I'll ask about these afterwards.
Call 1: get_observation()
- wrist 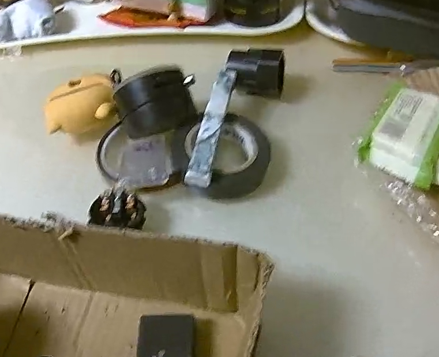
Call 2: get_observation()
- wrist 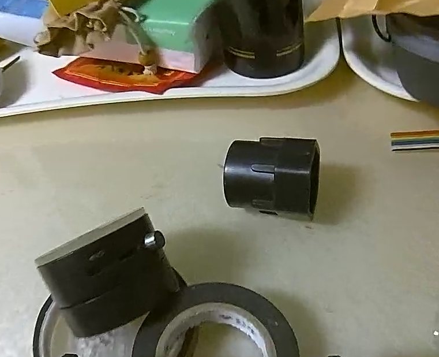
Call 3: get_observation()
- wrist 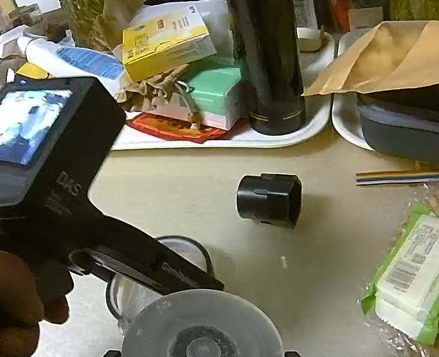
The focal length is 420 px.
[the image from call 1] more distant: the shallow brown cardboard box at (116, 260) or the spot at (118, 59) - the spot at (118, 59)
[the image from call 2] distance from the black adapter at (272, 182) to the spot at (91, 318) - 11.0 centimeters
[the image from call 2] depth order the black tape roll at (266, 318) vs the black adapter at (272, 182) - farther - the black adapter
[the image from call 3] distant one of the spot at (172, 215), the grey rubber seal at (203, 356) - the spot at (172, 215)
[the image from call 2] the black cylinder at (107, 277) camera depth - 17.8 centimeters
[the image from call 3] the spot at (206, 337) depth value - 13.0 centimeters
